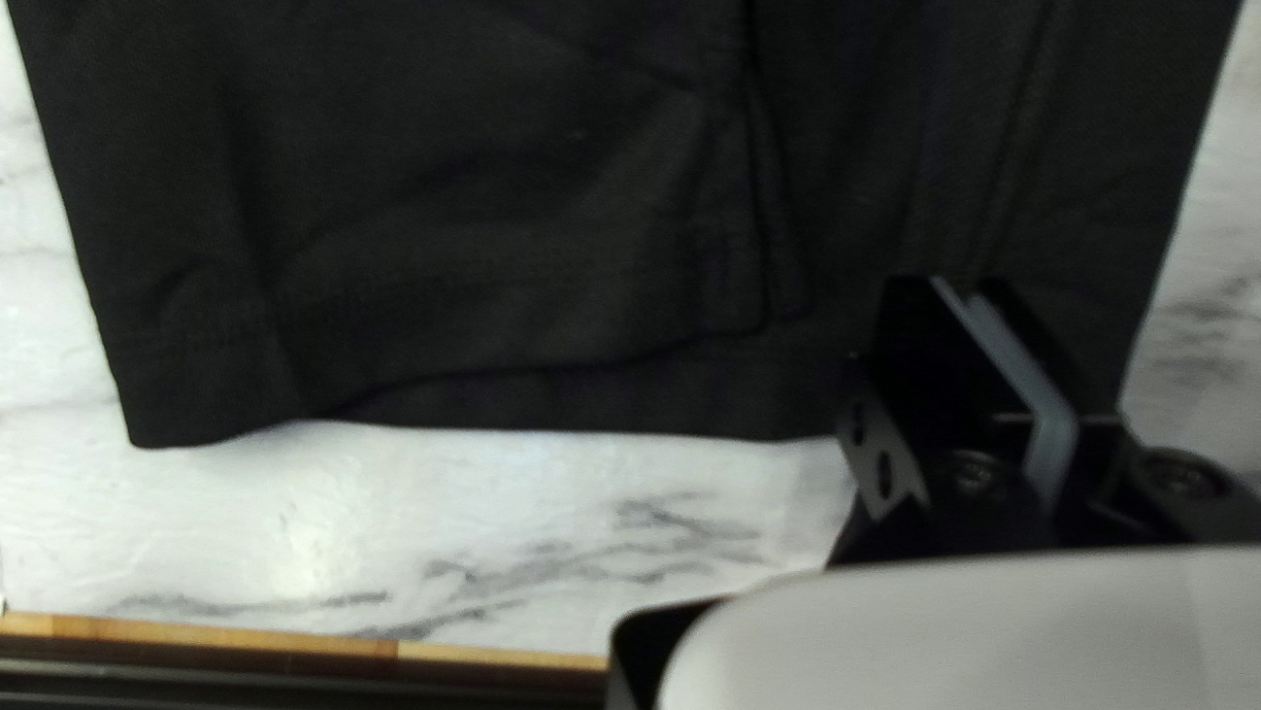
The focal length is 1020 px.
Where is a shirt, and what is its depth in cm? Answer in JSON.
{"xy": [458, 169], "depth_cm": 19.8}
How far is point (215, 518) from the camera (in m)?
0.240
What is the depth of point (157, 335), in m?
0.201
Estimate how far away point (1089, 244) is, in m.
0.205
